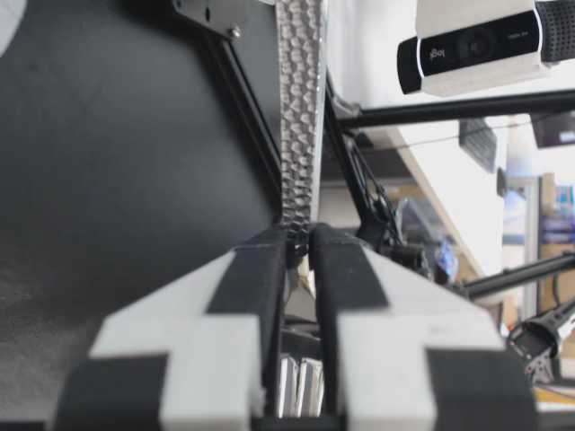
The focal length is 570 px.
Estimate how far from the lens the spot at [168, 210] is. about 45.6 centimetres
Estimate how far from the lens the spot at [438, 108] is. about 75.7 centimetres
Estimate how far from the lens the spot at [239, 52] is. about 52.5 centimetres
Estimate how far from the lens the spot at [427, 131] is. about 104.2 centimetres
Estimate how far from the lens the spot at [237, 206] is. about 53.9 centimetres
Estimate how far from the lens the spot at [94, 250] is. about 39.1 centimetres
